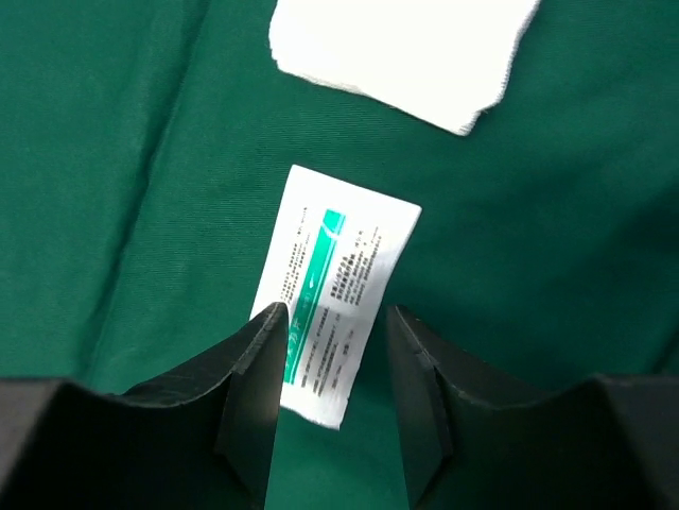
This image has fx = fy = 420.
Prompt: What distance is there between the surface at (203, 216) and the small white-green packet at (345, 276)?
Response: That's roughly 61mm.

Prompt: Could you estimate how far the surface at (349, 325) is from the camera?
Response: Estimated at 158mm.

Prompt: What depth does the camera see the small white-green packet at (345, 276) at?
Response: Looks like 155mm.

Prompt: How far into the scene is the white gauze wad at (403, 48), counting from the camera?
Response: Its depth is about 130mm.

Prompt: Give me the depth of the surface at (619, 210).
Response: The camera is 133mm from the surface at (619, 210).

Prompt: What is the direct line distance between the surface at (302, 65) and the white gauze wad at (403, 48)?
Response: 34mm or so.

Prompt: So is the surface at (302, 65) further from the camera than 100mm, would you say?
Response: Yes.

